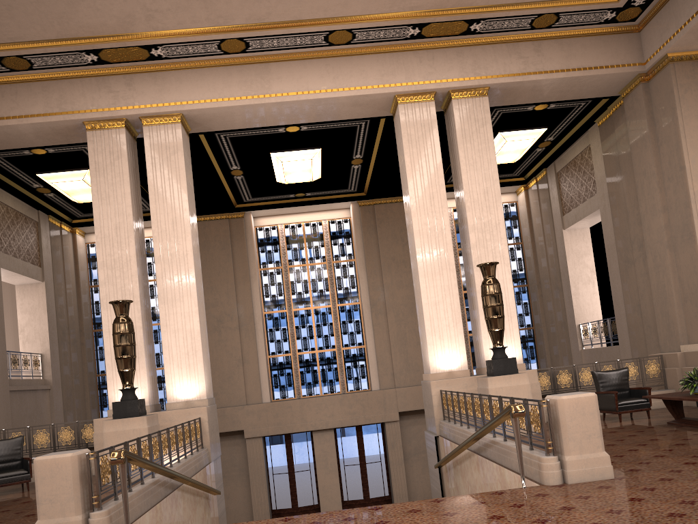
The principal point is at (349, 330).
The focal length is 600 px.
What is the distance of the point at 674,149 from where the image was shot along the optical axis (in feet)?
36.2

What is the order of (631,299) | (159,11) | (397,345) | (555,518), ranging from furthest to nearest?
(397,345) → (631,299) → (159,11) → (555,518)

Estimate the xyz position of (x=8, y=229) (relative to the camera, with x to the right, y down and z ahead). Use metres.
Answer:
(-7.94, -2.36, 14.00)

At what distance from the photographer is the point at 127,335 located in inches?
369

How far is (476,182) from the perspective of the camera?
1127cm

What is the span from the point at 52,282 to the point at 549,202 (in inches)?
540

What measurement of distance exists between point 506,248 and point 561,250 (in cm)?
601

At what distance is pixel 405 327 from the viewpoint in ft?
58.3

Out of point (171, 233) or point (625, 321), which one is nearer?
point (171, 233)

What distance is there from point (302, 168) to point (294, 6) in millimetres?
4940

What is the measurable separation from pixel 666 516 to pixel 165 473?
16.5 feet

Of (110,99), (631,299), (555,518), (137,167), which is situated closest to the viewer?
(555,518)

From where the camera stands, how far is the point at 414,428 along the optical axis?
17848 mm

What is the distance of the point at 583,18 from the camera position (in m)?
11.0

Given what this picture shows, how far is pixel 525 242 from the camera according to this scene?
18617 millimetres

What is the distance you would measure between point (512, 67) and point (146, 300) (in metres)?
8.15

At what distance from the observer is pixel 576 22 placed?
36.5 ft

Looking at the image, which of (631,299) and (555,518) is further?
(631,299)

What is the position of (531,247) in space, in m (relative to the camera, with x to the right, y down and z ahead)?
(5.51, -2.53, 18.16)

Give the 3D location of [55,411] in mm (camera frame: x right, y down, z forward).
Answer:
(-7465, 2035, 15277)

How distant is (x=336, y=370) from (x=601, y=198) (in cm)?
870

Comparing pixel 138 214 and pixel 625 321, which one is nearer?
pixel 138 214

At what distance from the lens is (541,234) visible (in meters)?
17.6
